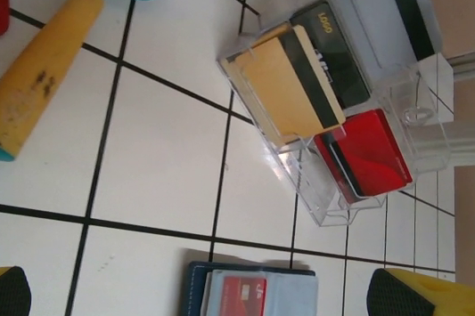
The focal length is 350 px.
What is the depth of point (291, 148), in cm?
30.1
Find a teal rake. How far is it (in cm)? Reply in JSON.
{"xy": [44, 56], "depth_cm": 16.8}
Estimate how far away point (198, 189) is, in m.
0.255
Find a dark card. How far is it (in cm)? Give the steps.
Position in the image: (329, 44)
Endpoints: (308, 6), (352, 106)
Size in the image = √((352 − 308)² + (106 − 6)²) = 109 px
True size ≈ 8.5 cm
Distance from the camera = focal length × true size / size in the image = 350 × 8.5 / 109 = 27.3 cm
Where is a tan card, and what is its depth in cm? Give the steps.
Position in the image: (289, 83)
Endpoints: (258, 37), (305, 138)
Size in the image = √((305 − 258)² + (138 − 37)²) = 111 px
True size ≈ 9.0 cm
Distance from the camera = focal length × true size / size in the image = 350 × 9.0 / 111 = 28.4 cm
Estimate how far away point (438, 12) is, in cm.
60.5
